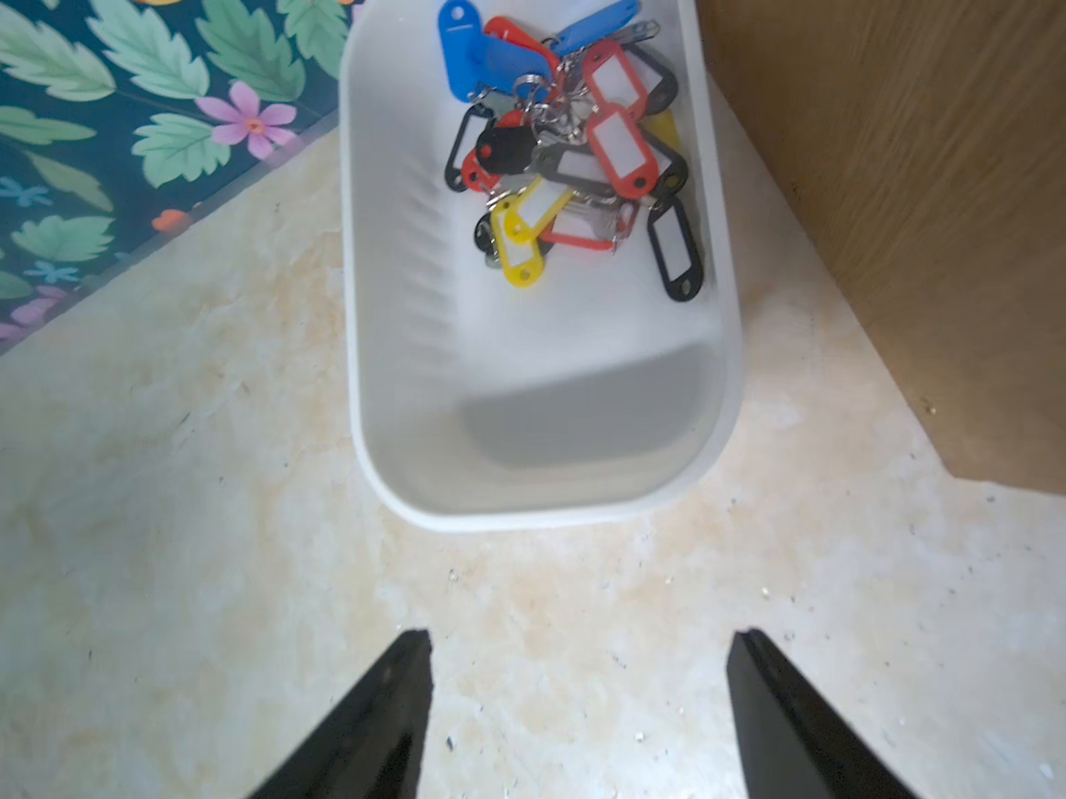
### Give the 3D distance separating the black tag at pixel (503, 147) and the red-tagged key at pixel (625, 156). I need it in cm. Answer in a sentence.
Between the black tag at pixel (503, 147) and the red-tagged key at pixel (625, 156), the distance is 7.1 centimetres.

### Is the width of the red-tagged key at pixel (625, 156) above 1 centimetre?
Yes

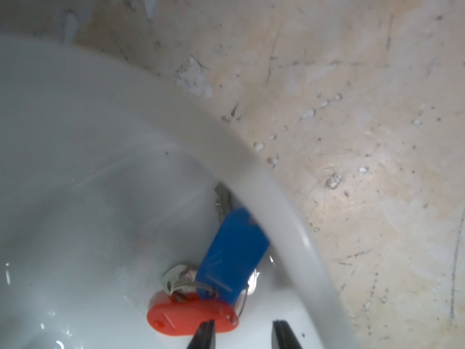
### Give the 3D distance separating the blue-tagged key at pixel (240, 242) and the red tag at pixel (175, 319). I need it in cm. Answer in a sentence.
Between the blue-tagged key at pixel (240, 242) and the red tag at pixel (175, 319), the distance is 5.3 centimetres.

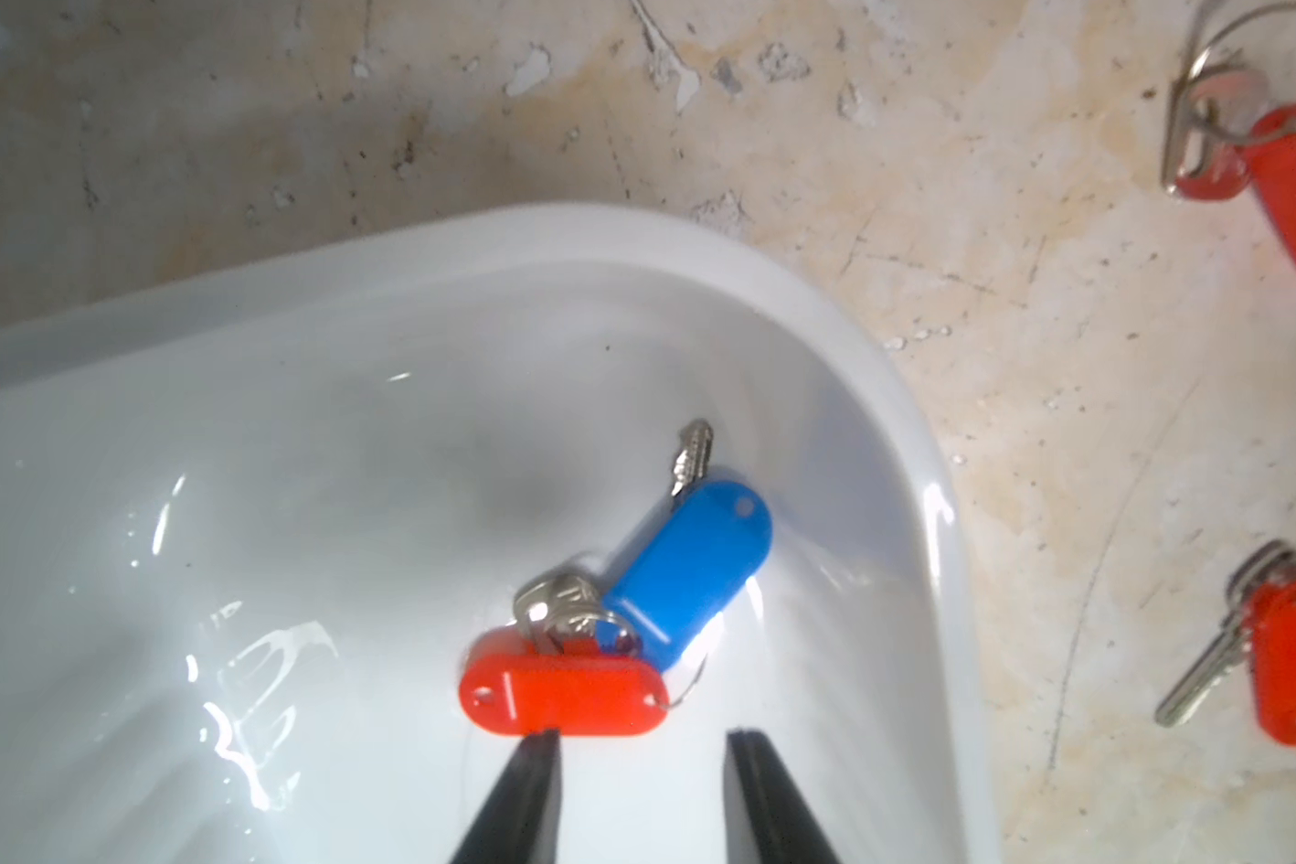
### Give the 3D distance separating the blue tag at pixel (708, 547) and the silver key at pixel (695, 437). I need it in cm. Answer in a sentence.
Between the blue tag at pixel (708, 547) and the silver key at pixel (695, 437), the distance is 2.3 centimetres.

